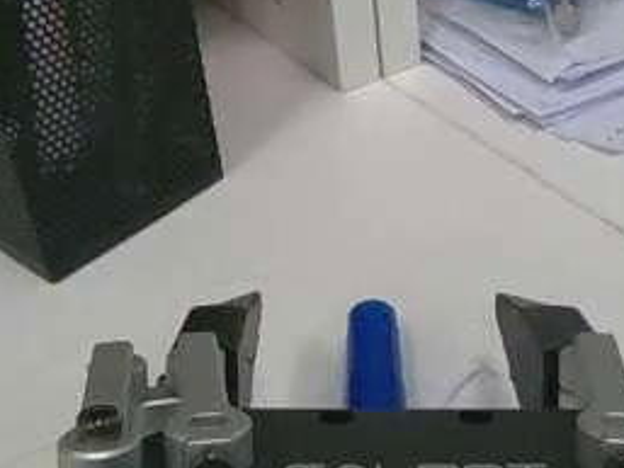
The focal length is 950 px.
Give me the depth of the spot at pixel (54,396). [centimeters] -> 25.4
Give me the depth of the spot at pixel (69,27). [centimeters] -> 26.2
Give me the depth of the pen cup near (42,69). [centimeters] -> 26.1
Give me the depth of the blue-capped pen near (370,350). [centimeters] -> 23.2
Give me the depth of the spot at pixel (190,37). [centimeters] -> 29.4
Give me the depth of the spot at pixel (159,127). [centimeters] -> 29.8
